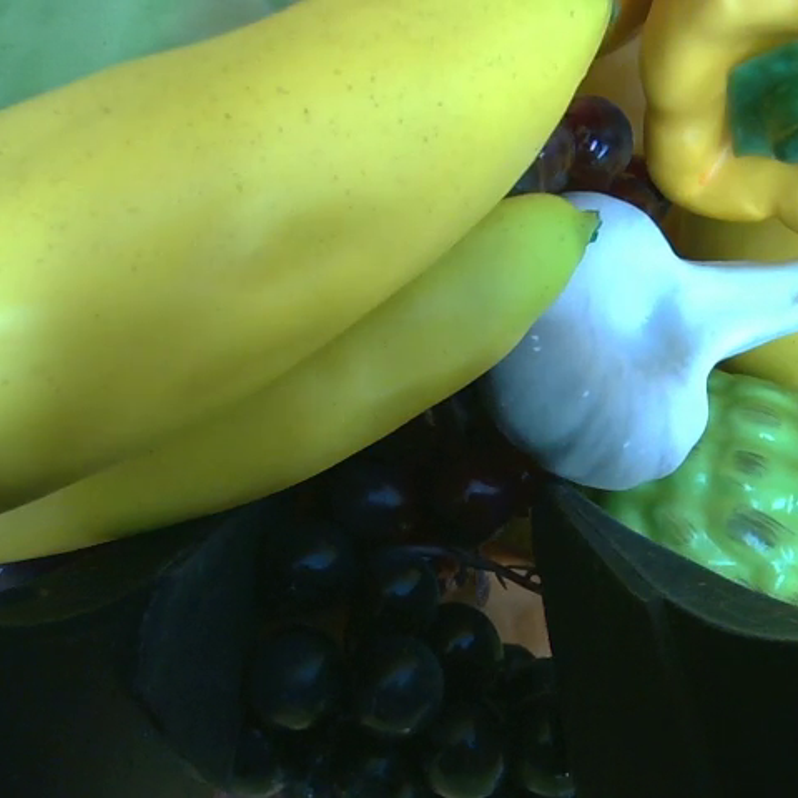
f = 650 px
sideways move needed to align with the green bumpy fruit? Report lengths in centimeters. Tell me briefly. Looks like 7.9 centimeters right.
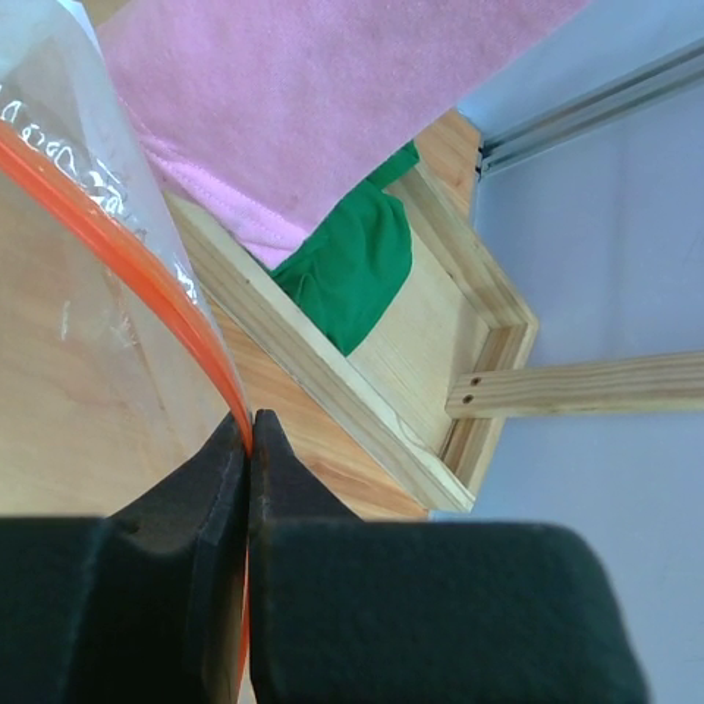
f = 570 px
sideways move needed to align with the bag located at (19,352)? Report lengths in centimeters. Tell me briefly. Looks like 15.2 centimeters left.
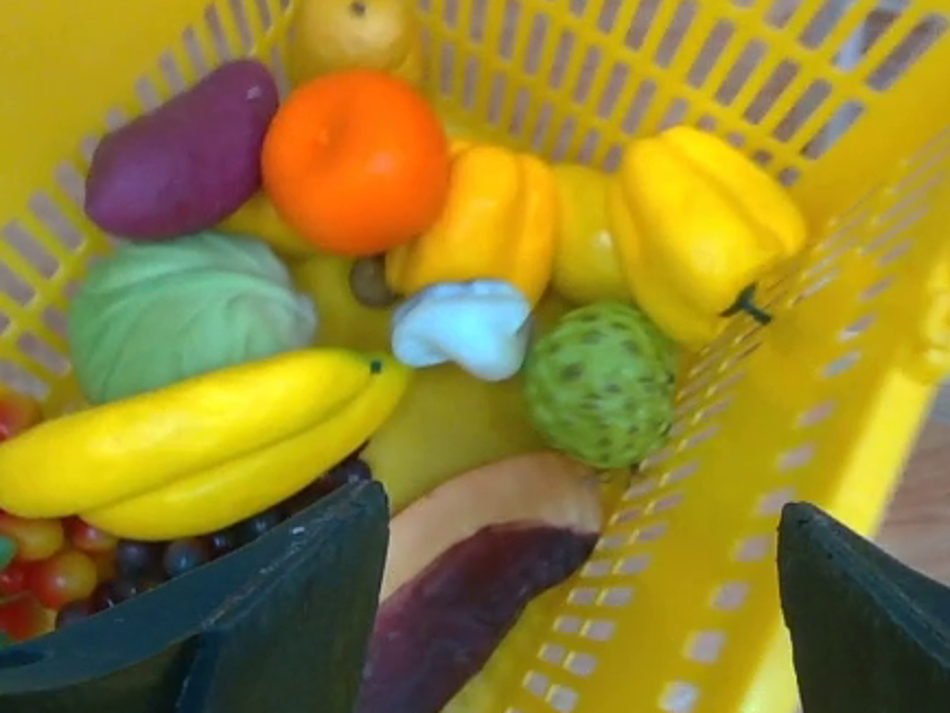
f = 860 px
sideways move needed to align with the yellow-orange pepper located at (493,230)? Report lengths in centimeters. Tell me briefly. Looks like 4.2 centimeters left.
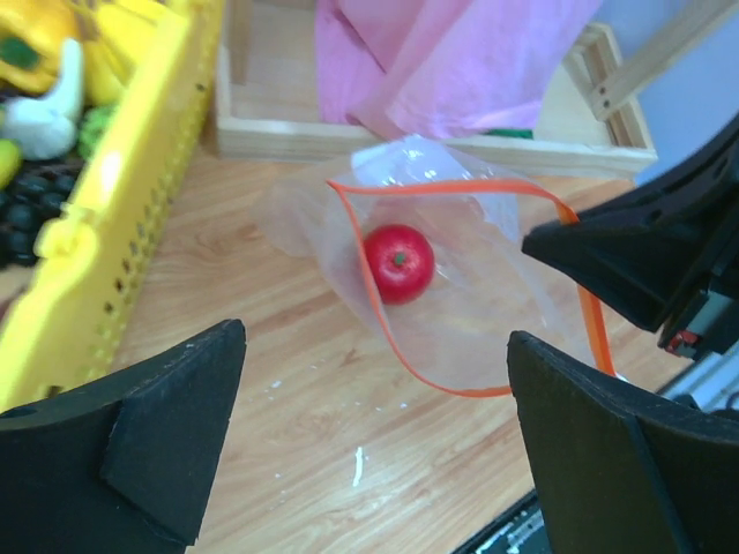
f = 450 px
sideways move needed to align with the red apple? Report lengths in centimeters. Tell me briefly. Looks like 1.6 centimeters right.
